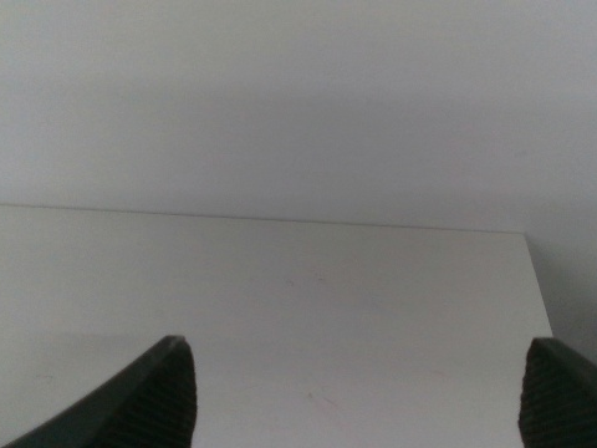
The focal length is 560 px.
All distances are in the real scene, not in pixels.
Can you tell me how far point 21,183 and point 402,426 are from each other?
0.493 meters

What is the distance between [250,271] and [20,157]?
28.2 centimetres

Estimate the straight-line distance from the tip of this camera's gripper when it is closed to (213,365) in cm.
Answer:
42.0

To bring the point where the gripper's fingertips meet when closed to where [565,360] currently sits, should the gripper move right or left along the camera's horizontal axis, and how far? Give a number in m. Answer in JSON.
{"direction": "right", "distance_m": 0.036}

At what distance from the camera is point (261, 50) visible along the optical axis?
0.514 metres

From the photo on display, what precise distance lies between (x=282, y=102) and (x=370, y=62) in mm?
93

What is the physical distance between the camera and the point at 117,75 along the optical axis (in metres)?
0.548

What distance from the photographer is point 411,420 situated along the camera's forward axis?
47.4 cm

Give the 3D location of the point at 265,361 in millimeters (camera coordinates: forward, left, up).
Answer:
(520, 30, -127)

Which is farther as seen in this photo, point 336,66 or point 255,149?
point 255,149

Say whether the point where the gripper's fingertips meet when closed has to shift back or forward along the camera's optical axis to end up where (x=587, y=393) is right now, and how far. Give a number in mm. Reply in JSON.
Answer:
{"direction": "back", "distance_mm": 28}

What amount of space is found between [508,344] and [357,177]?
0.225 metres

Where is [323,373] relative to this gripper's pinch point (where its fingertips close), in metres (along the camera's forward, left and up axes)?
(0.390, -0.010, -0.103)

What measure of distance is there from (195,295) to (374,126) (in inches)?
9.79

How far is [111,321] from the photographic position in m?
0.555

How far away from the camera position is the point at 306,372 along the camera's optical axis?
0.510 m

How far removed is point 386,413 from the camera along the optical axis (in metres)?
0.479

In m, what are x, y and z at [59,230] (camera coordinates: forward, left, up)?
(0.649, 0.269, -0.008)

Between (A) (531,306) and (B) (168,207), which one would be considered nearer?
(A) (531,306)

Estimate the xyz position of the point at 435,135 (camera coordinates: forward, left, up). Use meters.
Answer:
(0.555, -0.137, 0.089)

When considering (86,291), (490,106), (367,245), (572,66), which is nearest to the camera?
(572,66)

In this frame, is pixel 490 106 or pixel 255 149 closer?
pixel 490 106

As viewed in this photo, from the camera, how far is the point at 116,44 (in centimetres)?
52.7

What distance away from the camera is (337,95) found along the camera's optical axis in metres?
0.537

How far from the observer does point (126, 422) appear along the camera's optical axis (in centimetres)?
8.6

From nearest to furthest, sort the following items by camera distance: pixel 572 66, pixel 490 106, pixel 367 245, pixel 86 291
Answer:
pixel 572 66 → pixel 490 106 → pixel 86 291 → pixel 367 245

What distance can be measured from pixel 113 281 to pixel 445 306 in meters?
0.342
